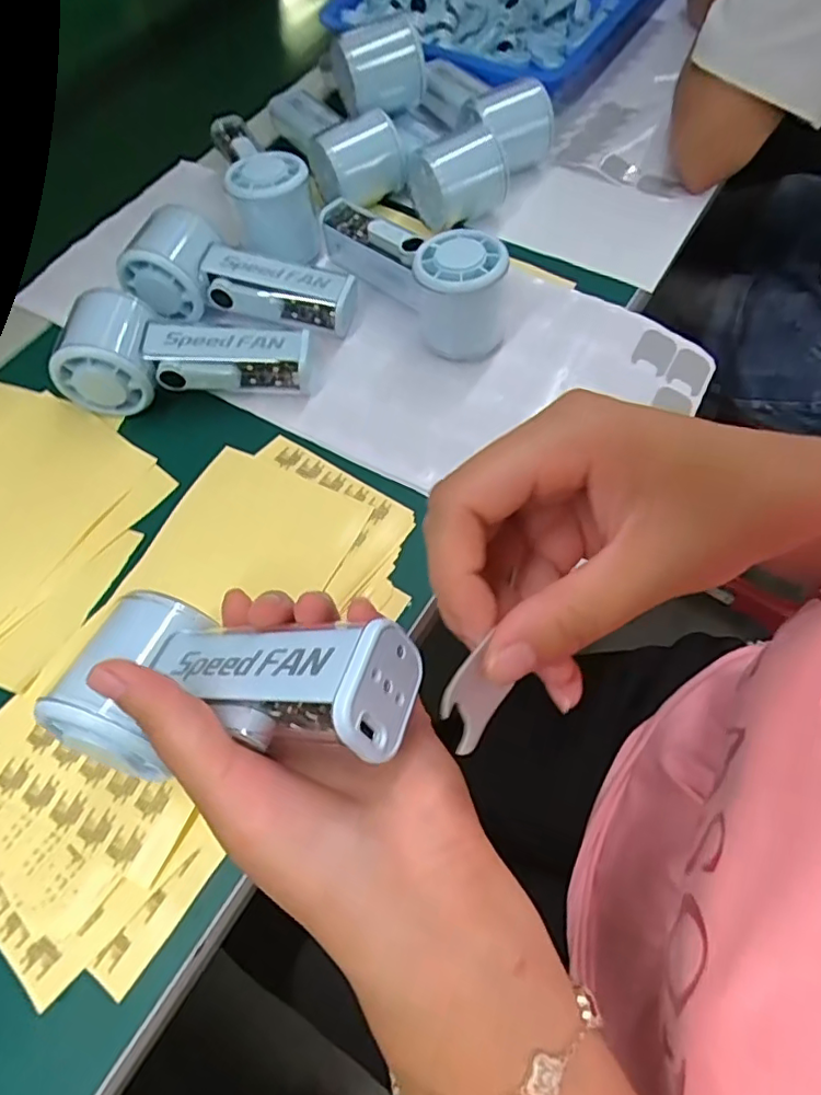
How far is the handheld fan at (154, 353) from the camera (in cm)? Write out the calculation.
Edges: (60, 335), (308, 387)
True span ≈ 16.0 cm
Apparent span = √((308 - 60)² + (387 - 335)²) = 253 px
Focal length ≈ 610 px
Distance from the camera = focal length · true span / apparent span = 610 · 16.0 / 253 = 38.6 cm
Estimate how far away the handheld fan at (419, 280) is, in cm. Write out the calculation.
Edges: (321, 225), (509, 268)
True span ≈ 13.0 cm
Apparent span = √((509 - 321)² + (268 - 225)²) = 193 px
Distance from the camera = focal length · true span / apparent span = 610 · 13.0 / 193 = 41.1 cm
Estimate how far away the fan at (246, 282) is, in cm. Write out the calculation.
Edges: (128, 243), (348, 332)
True span ≈ 16.2 cm
Apparent span = √((348 - 128)² + (332 - 243)²) = 237 px
Distance from the camera = focal length · true span / apparent span = 610 · 16.2 / 237 = 41.7 cm
